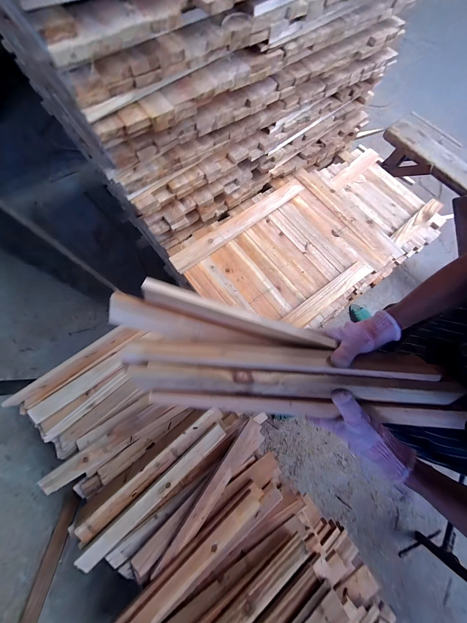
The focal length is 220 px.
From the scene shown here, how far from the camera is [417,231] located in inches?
31.88

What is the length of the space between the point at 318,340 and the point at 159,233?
1.732ft

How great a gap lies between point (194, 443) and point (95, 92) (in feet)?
2.86

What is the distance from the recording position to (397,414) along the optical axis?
1.129ft

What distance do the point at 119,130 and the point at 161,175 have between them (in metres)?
0.14

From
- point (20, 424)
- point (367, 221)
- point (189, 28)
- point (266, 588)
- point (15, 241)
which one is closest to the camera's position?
point (15, 241)

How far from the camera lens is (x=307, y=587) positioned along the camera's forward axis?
578mm

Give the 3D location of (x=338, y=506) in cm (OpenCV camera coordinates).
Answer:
(43.9, 80.5, 92.7)

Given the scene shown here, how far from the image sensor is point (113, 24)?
31.5 cm

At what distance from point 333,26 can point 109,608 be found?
187.7 centimetres

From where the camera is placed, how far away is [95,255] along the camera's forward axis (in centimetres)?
121.5

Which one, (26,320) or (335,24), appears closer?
(335,24)

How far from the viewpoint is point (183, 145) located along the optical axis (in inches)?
20.85

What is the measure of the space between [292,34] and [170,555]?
137.1 cm

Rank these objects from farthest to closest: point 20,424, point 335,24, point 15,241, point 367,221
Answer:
point 20,424 > point 367,221 > point 335,24 > point 15,241

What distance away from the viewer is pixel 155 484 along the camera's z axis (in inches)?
27.05

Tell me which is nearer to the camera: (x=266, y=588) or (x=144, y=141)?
(x=144, y=141)

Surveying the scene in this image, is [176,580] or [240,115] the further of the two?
[176,580]

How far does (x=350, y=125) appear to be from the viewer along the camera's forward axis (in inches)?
31.83

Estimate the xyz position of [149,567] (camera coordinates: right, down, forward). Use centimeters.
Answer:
(-22.8, 70.4, 64.4)

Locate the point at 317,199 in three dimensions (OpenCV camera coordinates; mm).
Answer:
(317, -419, 783)

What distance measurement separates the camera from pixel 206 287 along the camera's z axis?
2.279 ft

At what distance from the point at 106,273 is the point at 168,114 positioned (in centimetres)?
97.3
